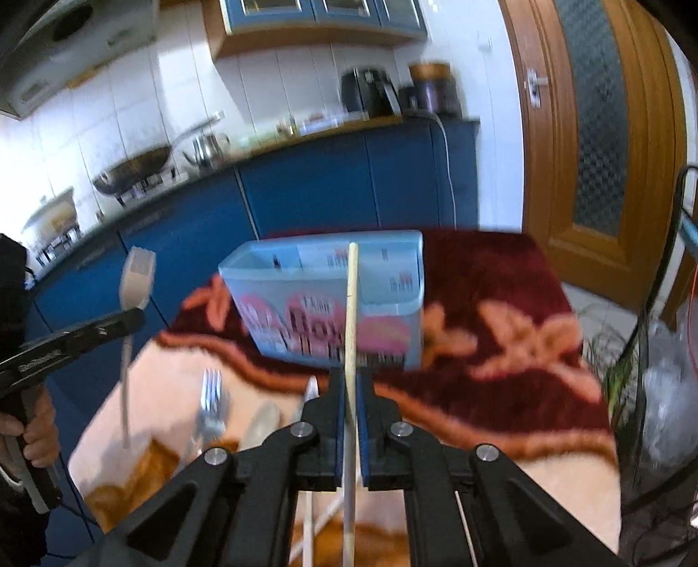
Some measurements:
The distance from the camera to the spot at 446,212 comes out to 1326 millimetres.
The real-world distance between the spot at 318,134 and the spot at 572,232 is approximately 1194 millimetres.
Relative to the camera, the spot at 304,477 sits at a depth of 61 millimetres.
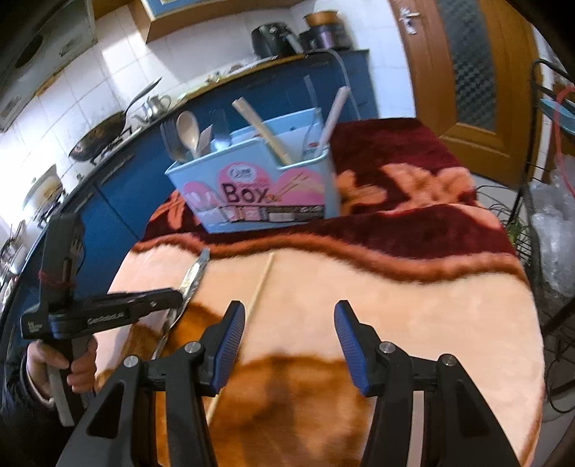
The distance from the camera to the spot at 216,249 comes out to 263 millimetres.
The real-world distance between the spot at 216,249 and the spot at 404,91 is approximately 1500 millimetres.
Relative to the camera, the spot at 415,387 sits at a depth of 62 millimetres.
